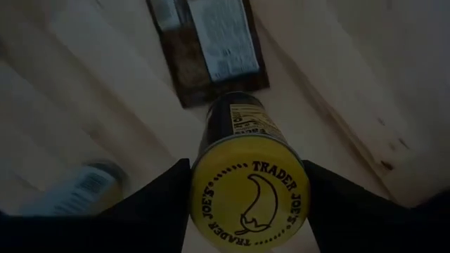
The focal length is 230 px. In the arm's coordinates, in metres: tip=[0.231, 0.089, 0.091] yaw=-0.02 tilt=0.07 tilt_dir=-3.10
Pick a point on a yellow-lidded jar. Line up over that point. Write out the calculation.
Yellow-lidded jar: pixel (246, 193)
Spot straight below the gripper: (248, 166)
Error right in the image ≈ -0.001 m
Error up in the image ≈ 0.003 m
Image right, in the arm's axes = (cos(yaw), sin(yaw)) = (cos(-0.02), sin(-0.02)) = (1.000, -0.020)
Image up, in the arm's axes = (-sin(yaw), cos(yaw)) = (0.020, 1.000)
Move = error right × image right + error up × image up = -0.001 × (1.000, -0.020) + 0.003 × (0.020, 1.000) = (-0.001, 0.003) m
Target = tip + move = (0.231, 0.089) + (-0.001, 0.003) = (0.230, 0.092) m
Length of the move = √((-0.001)² + 0.003²) = 0.003 m
Already lined up (within 0.02 m)? 0.003 < 0.02, so yes
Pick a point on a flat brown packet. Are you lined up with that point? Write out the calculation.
Flat brown packet: pixel (211, 49)
Spot straight below the gripper: (248, 166)
Error right in the image ≈ -0.028 m
Error up in the image ≈ 0.050 m
Image right, in the arm's axes = (cos(yaw), sin(yaw)) = (cos(-0.02), sin(-0.02)) = (1.000, -0.020)
Image up, in the arm's axes = (-sin(yaw), cos(yaw)) = (0.020, 1.000)
Move = error right × image right + error up × image up = -0.028 × (1.000, -0.020) + 0.050 × (0.020, 1.000) = (-0.027, 0.051) m
Target = tip + move = (0.231, 0.089) + (-0.027, 0.051) = (0.204, 0.140) m
Length of the move = √((-0.027)² + 0.051²) = 0.058 m
Lined up (within 0.02 m)? 0.058 ≥ 0.02, so no
